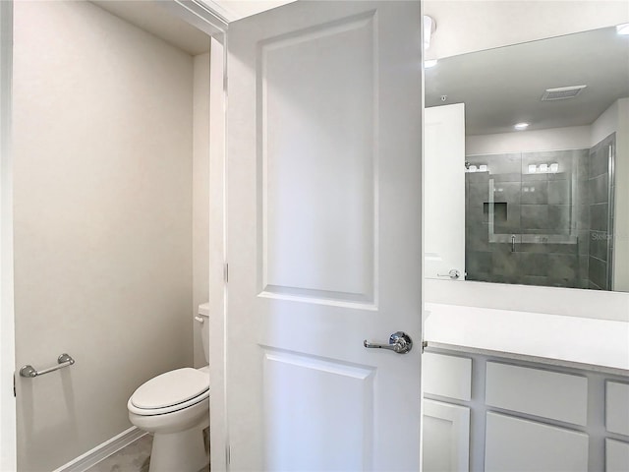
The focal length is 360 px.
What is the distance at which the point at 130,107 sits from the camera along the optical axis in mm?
2234

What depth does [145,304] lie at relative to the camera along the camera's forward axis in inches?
92.8

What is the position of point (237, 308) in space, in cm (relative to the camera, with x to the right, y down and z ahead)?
(-32, 30, 152)

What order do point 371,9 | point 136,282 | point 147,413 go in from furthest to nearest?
point 136,282 → point 147,413 → point 371,9

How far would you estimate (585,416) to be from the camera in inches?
44.4

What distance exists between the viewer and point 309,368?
1365 mm

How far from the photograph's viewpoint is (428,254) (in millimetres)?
1844

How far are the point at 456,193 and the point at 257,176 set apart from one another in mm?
967

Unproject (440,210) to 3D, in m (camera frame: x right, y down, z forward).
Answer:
(0.62, -0.12, 1.80)

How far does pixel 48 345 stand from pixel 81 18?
1.73 m

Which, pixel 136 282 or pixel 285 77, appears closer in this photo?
pixel 285 77

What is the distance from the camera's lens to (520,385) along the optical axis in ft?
3.94

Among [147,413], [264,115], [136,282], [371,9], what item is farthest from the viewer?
[136,282]

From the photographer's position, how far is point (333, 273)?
1301 millimetres

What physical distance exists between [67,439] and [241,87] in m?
2.02

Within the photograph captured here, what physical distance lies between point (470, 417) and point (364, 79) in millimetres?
1227

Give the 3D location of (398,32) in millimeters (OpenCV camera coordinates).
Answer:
(266, -643, 1154)

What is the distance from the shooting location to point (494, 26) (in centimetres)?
163

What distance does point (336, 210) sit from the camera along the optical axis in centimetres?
128

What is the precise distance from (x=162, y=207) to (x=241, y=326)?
1.31 metres

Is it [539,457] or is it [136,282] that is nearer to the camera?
[539,457]

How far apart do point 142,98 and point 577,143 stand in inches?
93.3

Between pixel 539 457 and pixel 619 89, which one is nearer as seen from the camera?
pixel 539 457
